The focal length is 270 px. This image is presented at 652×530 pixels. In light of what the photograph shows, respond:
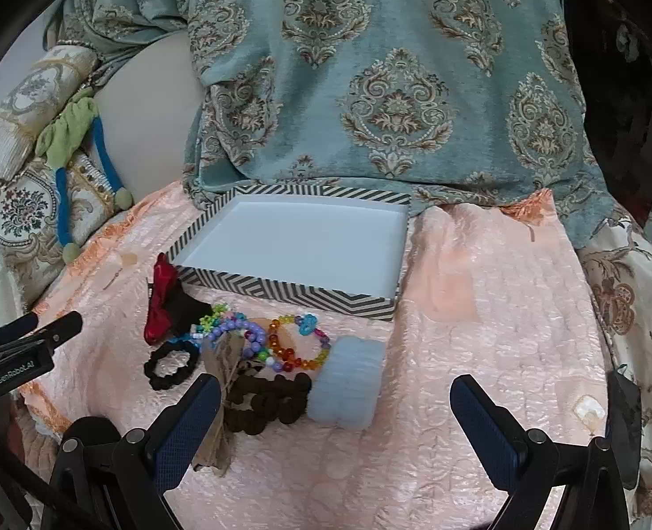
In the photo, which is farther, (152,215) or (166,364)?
(152,215)

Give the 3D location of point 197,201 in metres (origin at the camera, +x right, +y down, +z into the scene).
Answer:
(-0.275, -0.143, 0.533)

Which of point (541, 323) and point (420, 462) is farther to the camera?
point (541, 323)

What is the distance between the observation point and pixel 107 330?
288mm

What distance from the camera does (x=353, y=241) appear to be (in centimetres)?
38.9

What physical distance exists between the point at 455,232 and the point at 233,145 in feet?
1.507

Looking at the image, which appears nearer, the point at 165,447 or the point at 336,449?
the point at 165,447

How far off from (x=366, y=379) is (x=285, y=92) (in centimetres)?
50.2

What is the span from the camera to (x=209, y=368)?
0.203 m

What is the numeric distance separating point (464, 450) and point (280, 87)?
59.5 cm

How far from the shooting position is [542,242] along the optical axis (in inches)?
13.90

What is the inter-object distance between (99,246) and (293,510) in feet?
2.127

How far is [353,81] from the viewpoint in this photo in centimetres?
43.6

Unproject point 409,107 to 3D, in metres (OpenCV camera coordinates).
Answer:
(0.149, -0.293, 0.426)

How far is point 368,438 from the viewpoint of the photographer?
179mm

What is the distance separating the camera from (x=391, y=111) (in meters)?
0.441

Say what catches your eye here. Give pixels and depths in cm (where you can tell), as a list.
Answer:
- red bow clip (161, 304): 27.0 cm
- pink cloth (484, 318): 26.6 cm
- pale blue scrunchie (349, 386): 18.9 cm
- black scrunchie (170, 366): 25.1 cm
- beige leopard bow (223, 366): 19.8 cm
- dark brown bead bracelet (267, 404)

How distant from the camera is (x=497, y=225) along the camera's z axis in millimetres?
375
